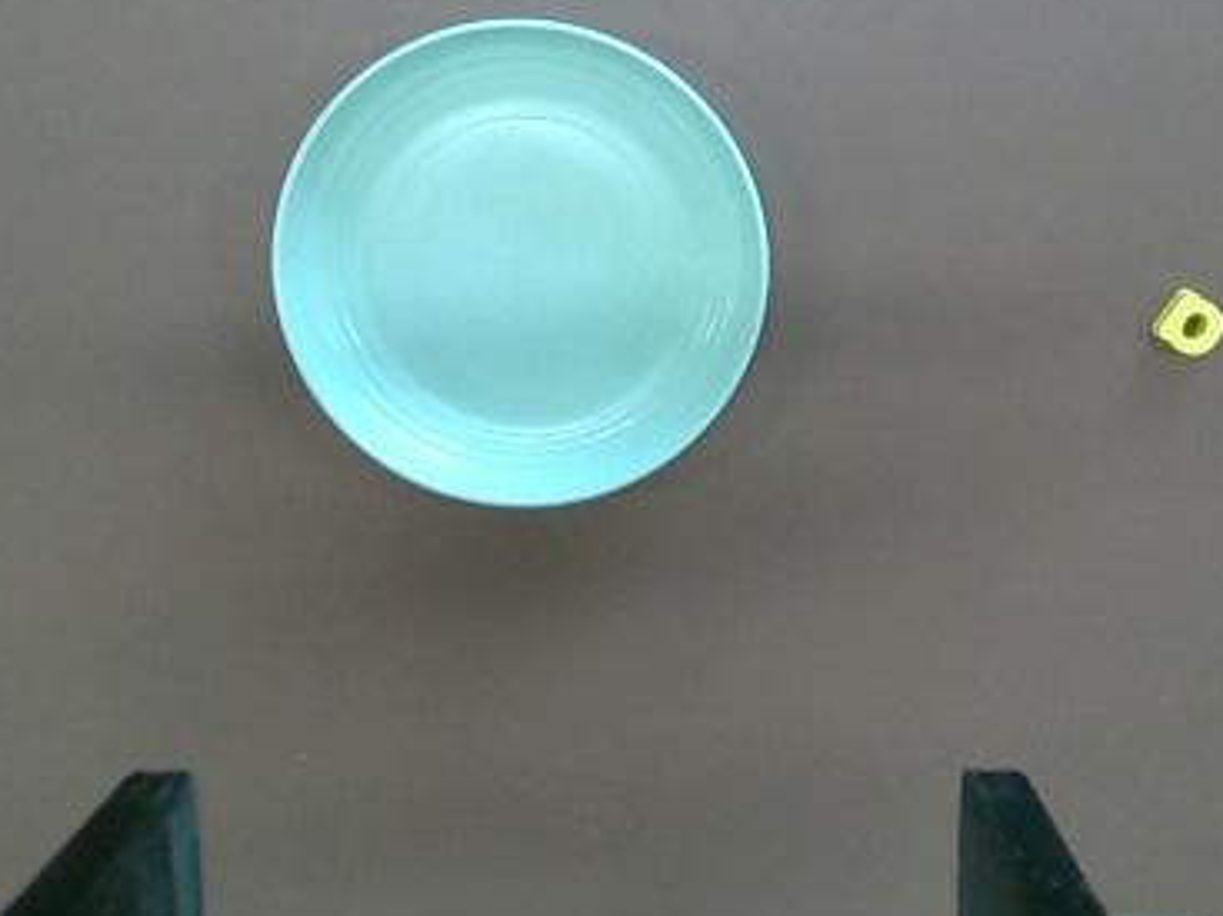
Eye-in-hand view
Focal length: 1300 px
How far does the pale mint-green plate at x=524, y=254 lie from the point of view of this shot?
about 53.4 cm
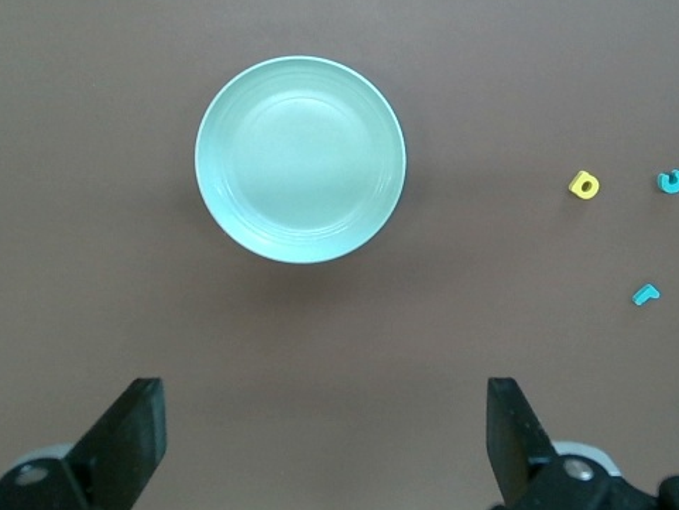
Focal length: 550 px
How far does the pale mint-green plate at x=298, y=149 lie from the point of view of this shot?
about 53.2 cm
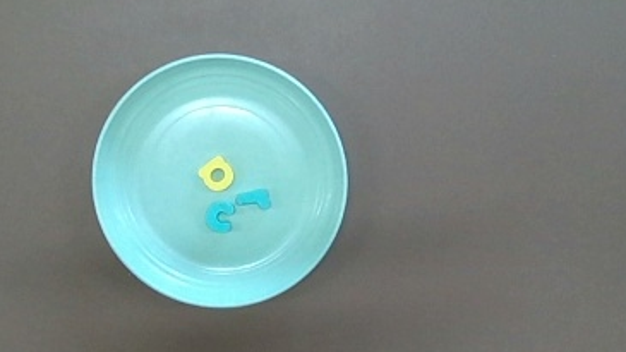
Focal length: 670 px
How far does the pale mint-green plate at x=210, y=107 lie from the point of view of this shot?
about 52.3 cm
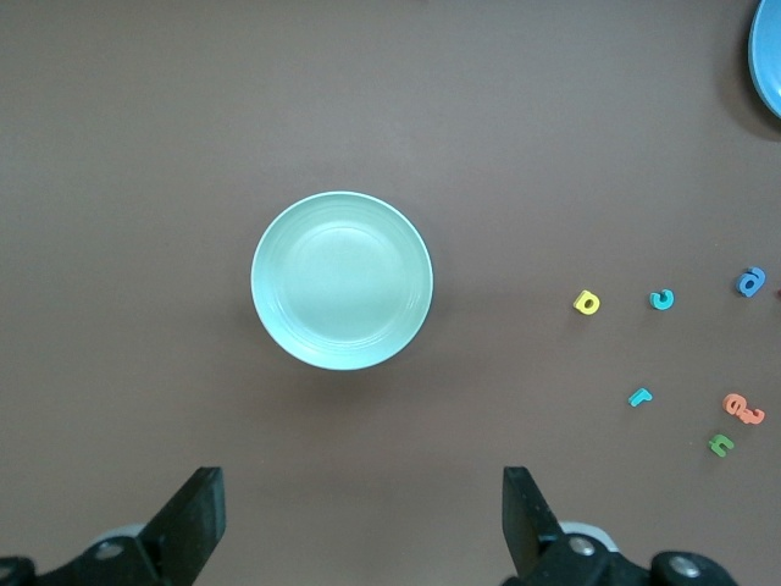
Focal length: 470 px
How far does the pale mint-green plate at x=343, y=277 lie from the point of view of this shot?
about 53.4 cm
